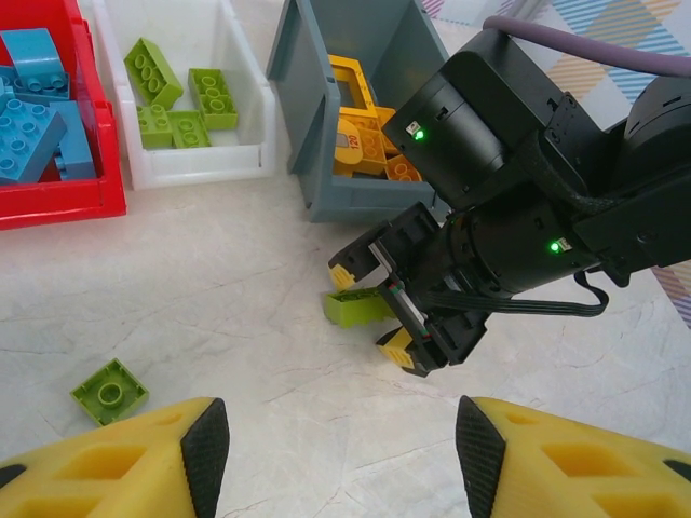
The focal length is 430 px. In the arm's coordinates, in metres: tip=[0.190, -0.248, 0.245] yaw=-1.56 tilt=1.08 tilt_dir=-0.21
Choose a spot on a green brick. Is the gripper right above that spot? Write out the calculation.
Green brick: at (209, 91)
Spot straight below the gripper: (205, 497)
Error right in the picture ≈ -0.057 m
Error up in the picture ≈ 0.343 m
Picture right, in the arm's axes = (cos(yaw), sin(yaw)) = (cos(-1.56), sin(-1.56)) = (0.011, -1.000)
Picture up, in the arm's axes = (-sin(yaw), cos(yaw)) = (1.000, 0.011)
Move = error right * picture right + error up * picture up = -0.057 * (0.011, -1.000) + 0.343 * (1.000, 0.011) = (0.342, 0.061) m
Target = tip + move = (0.190, -0.248) + (0.342, 0.061) = (0.532, -0.187) m
Length of the move = sqrt(0.342^2 + 0.061^2) = 0.347 m
Lined up (within 0.02 m)? 0.347 >= 0.02, so no
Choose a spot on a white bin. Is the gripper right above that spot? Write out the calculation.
White bin: at (198, 35)
Spot straight below the gripper: (205, 497)
Error right in the picture ≈ -0.081 m
Error up in the picture ≈ 0.397 m
Picture right, in the arm's axes = (cos(yaw), sin(yaw)) = (cos(-1.56), sin(-1.56)) = (0.011, -1.000)
Picture up, in the arm's axes = (-sin(yaw), cos(yaw)) = (1.000, 0.011)
Move = error right * picture right + error up * picture up = -0.081 * (0.011, -1.000) + 0.397 * (1.000, 0.011) = (0.396, 0.085) m
Target = tip + move = (0.190, -0.248) + (0.396, 0.085) = (0.586, -0.163) m
Length of the move = sqrt(0.396^2 + 0.085^2) = 0.405 m
Lined up (within 0.02 m)? 0.405 >= 0.02, so no
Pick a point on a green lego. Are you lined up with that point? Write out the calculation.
Green lego: at (111, 394)
Spot straight below the gripper: (205, 497)
Error right in the picture ≈ -0.067 m
Error up in the picture ≈ 0.054 m
Picture right, in the arm's axes = (cos(yaw), sin(yaw)) = (cos(-1.56), sin(-1.56)) = (0.011, -1.000)
Picture up, in the arm's axes = (-sin(yaw), cos(yaw)) = (1.000, 0.011)
Move = error right * picture right + error up * picture up = -0.067 * (0.011, -1.000) + 0.054 * (1.000, 0.011) = (0.053, 0.068) m
Target = tip + move = (0.190, -0.248) + (0.053, 0.068) = (0.243, -0.180) m
Length of the move = sqrt(0.053^2 + 0.068^2) = 0.086 m
Lined up (within 0.02 m)? 0.086 >= 0.02, so no
